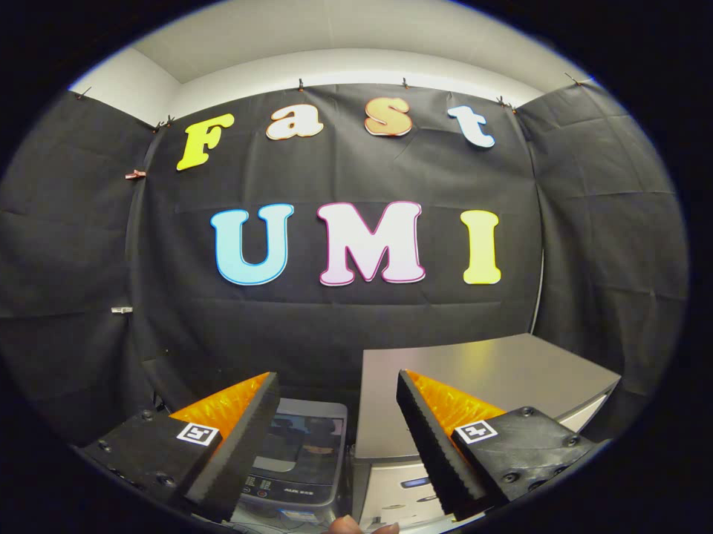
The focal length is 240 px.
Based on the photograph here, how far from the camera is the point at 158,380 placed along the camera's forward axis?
72.7 centimetres

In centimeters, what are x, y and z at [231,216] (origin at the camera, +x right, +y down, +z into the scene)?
(-45.8, -21.9, 80.0)

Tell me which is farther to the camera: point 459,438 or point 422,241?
point 422,241

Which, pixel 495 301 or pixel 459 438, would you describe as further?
pixel 495 301

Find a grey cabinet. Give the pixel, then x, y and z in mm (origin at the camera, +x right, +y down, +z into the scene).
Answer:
[476,379], at (179, 184, 289)

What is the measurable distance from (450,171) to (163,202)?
1217 millimetres

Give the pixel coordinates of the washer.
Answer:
(298, 452)

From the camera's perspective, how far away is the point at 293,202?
81.2 cm

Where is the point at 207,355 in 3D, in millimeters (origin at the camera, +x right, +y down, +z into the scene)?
(-594, 405, 783)

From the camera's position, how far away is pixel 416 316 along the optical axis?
31.84 inches

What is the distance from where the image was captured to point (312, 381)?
2.600ft

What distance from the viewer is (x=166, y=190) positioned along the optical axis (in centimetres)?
79.9

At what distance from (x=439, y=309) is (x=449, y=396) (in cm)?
75.5

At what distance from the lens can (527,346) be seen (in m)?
0.376

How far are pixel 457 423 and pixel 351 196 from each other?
2.711 ft

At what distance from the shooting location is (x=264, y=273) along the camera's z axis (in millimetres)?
800

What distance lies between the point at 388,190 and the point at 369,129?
331 millimetres

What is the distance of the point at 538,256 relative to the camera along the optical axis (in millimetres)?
822
